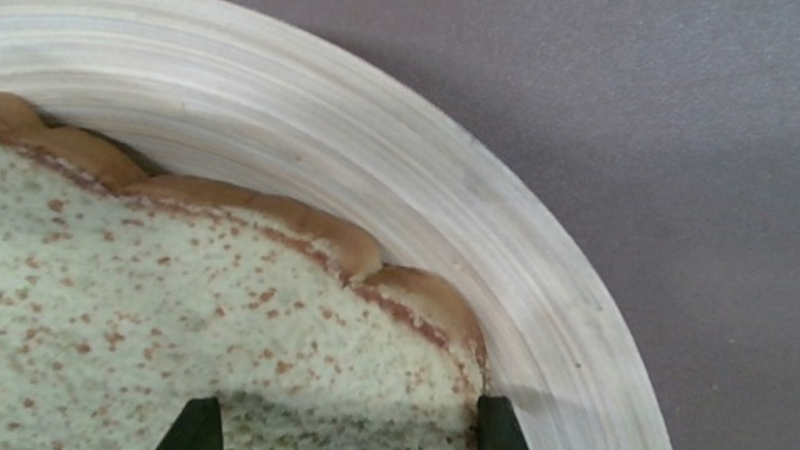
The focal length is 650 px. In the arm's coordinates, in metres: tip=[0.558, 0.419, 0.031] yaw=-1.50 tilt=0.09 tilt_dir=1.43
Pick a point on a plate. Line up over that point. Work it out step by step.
Plate: pixel (522, 236)
Spot straight below the gripper: (346, 425)
Error right in the picture ≈ 0.041 m
Error up in the picture ≈ 0.051 m
Picture right, in the arm's axes = (cos(yaw), sin(yaw)) = (cos(-1.50), sin(-1.50)) = (0.071, -0.997)
Picture up, in the arm's axes = (-sin(yaw), cos(yaw)) = (0.997, 0.071)
Move = error right · picture right + error up · picture up = 0.041 · (0.071, -0.997) + 0.051 · (0.997, 0.071) = (0.054, -0.037) m
Target = tip + move = (0.558, 0.419) + (0.054, -0.037) = (0.612, 0.382) m
Length of the move = √(0.054² + (-0.037)²) = 0.065 m
Already lined up (within 0.02 m)? 0.065 ≥ 0.02, so no
